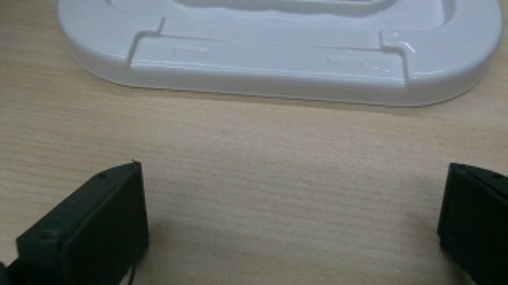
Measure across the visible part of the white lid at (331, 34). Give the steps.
True size: about 15.5 cm
Edges: (66, 34), (500, 34)
Size in pixels = 500 - 66 = 434 px
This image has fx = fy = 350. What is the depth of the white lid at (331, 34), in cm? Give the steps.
Depth = focal length * true size / size in pixels = 350 * 15.5 / 434 = 12.5 cm
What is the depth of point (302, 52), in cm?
12.3
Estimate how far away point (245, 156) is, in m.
0.117
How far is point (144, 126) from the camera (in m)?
0.123
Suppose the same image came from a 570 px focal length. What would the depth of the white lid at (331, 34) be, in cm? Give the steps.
Depth = focal length * true size / size in pixels = 570 * 15.5 / 434 = 20.4 cm
